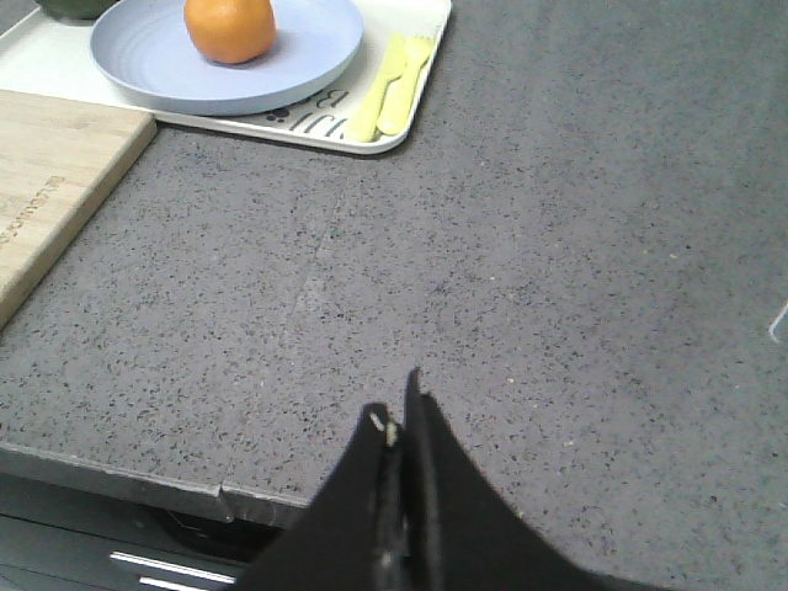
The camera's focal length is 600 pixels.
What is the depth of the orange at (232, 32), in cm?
47.6
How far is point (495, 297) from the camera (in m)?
0.368
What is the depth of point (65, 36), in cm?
56.6
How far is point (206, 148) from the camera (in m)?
0.462
